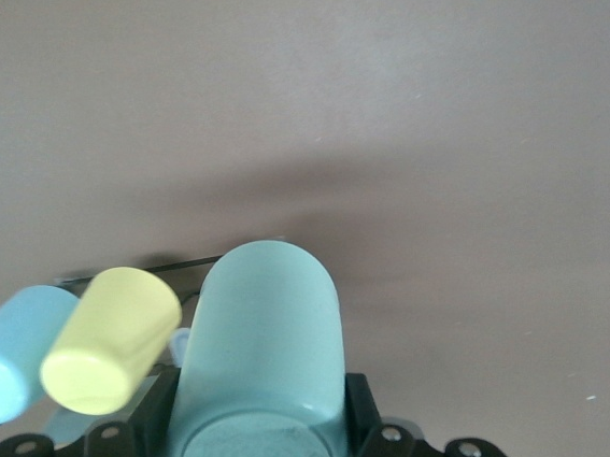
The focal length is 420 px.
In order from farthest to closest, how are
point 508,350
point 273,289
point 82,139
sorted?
point 508,350
point 82,139
point 273,289

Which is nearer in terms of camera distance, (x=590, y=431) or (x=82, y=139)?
(x=82, y=139)

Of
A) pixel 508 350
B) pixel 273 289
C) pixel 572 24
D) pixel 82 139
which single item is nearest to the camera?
pixel 273 289

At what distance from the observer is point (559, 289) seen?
390 millimetres

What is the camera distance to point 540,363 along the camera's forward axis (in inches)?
16.18

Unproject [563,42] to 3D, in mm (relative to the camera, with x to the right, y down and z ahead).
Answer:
(204, -147, 337)

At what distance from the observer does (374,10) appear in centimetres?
33.7

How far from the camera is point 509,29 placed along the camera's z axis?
33.6cm

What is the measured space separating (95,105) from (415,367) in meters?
0.392

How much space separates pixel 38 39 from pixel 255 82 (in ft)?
0.627

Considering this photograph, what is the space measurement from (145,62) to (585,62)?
0.360 metres

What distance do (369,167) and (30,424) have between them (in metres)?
0.471

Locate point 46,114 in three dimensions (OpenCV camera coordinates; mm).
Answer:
(-233, -103, 369)

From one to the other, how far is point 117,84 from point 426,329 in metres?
0.363

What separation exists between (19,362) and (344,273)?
266 millimetres

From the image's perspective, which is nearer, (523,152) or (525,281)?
(523,152)

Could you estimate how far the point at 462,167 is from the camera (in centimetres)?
36.5

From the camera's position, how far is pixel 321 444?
128 mm

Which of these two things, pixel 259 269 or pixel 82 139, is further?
pixel 82 139

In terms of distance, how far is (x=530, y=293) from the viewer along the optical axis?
39.2 cm

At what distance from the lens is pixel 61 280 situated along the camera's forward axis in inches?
16.17

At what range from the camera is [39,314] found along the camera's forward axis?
0.300m

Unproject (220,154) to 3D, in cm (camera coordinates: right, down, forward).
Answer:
(-7.6, -6.6, 37.1)
